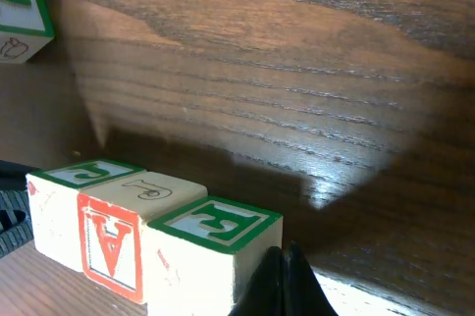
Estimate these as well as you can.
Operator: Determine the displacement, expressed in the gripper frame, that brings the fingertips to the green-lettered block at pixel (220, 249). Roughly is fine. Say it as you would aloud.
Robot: Left by thirteen millimetres, up by fifteen millimetres and back by eight millimetres
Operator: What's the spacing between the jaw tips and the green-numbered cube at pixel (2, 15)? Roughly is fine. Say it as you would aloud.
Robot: One hundred forty-one millimetres
